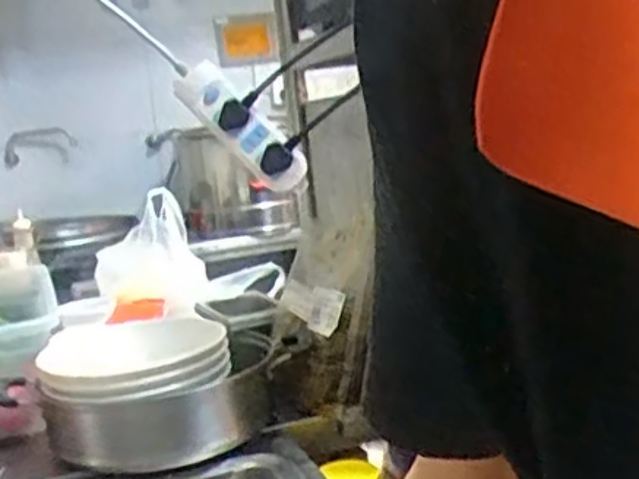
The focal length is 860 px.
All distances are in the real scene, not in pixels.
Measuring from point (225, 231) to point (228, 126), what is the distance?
205.1 centimetres

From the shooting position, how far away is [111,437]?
3.299 ft

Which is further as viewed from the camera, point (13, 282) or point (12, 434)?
point (13, 282)

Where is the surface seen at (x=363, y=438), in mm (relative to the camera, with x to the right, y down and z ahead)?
(55, 251, 1078)

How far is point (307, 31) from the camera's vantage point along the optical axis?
4.285 feet

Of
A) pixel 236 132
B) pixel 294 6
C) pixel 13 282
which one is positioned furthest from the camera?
pixel 13 282

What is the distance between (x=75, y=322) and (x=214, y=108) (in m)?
0.71

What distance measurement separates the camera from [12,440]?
1.10 meters

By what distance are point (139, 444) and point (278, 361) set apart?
0.646ft

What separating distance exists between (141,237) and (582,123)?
168.1 centimetres

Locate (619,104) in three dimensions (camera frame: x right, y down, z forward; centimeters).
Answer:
(7.1, -3.2, 20.3)

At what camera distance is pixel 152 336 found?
1.66 meters

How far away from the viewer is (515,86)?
21.5 cm

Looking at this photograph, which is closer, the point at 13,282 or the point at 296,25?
the point at 296,25

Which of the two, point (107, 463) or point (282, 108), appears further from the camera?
point (282, 108)

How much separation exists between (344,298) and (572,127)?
0.91m

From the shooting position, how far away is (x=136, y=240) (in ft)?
5.95

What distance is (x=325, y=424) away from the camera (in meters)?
1.08

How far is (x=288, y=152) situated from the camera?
0.93 metres

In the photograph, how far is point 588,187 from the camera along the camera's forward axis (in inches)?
8.35

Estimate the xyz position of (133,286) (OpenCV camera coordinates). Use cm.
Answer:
(-38.2, 9.8, 175.6)

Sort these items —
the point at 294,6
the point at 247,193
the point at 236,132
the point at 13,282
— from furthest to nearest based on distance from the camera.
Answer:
the point at 247,193, the point at 13,282, the point at 294,6, the point at 236,132
